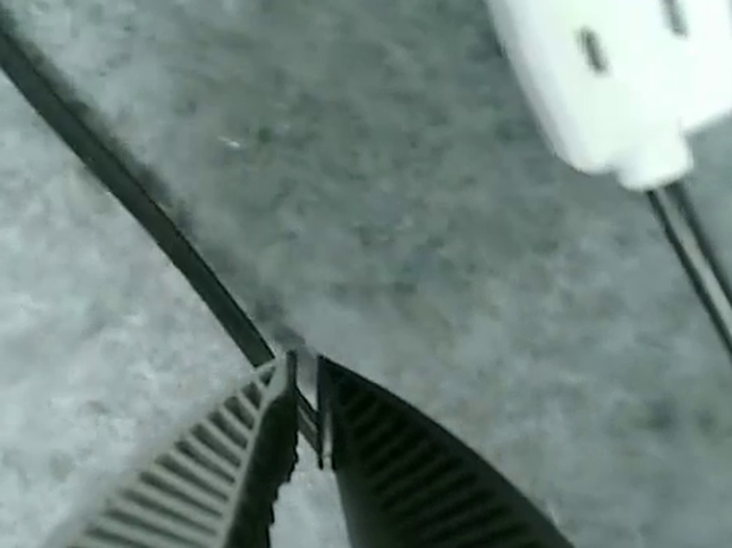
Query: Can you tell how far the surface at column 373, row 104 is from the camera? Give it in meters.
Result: Roughly 0.113 m.
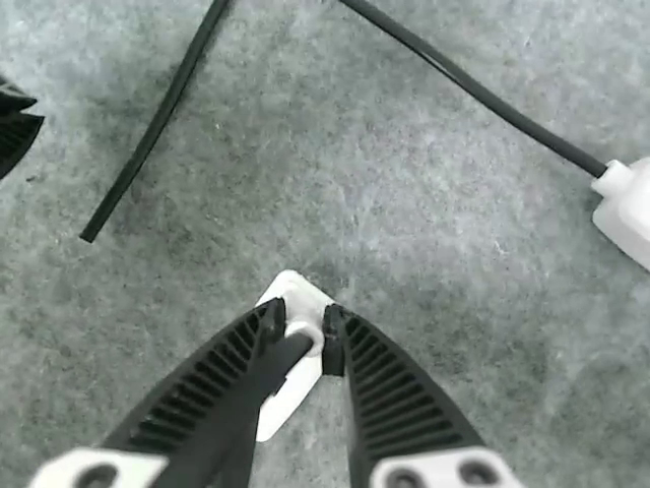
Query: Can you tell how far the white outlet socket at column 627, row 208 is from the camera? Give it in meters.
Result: Roughly 0.153 m.
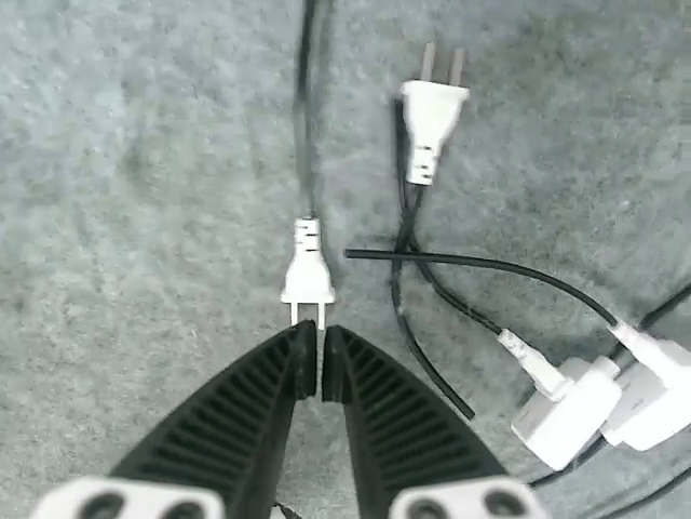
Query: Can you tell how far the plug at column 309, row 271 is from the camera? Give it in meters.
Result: Roughly 0.226 m.
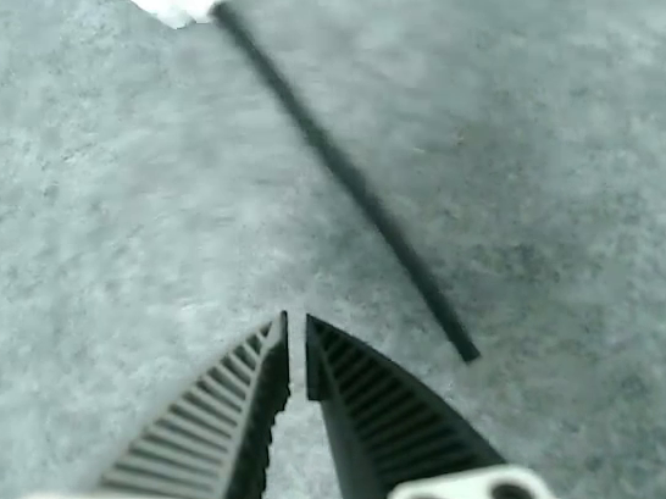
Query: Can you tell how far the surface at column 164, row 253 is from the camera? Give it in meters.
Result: Roughly 0.151 m.
